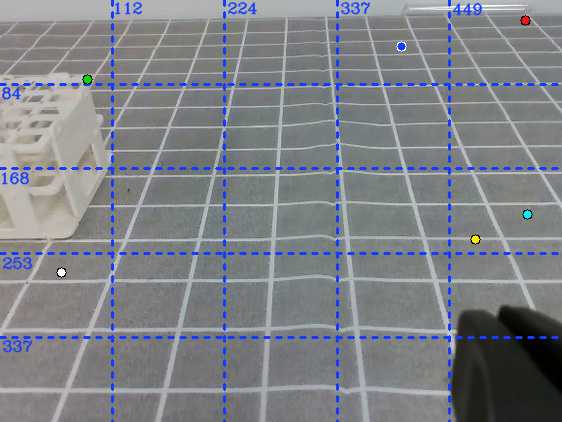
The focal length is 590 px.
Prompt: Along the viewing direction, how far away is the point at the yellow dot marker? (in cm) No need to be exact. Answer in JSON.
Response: {"result_cm": 37}

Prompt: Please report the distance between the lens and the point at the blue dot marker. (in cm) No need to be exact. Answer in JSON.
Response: {"result_cm": 64}

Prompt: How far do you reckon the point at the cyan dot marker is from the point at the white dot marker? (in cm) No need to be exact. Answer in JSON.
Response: {"result_cm": 30}

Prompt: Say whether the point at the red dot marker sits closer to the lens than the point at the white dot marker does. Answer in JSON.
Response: {"result": false}

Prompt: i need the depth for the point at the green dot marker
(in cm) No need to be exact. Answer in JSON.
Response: {"result_cm": 41}

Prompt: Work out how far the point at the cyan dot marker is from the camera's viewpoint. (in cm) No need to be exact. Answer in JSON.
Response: {"result_cm": 39}

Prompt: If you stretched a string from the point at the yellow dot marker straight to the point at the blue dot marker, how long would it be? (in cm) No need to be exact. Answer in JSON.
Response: {"result_cm": 33}

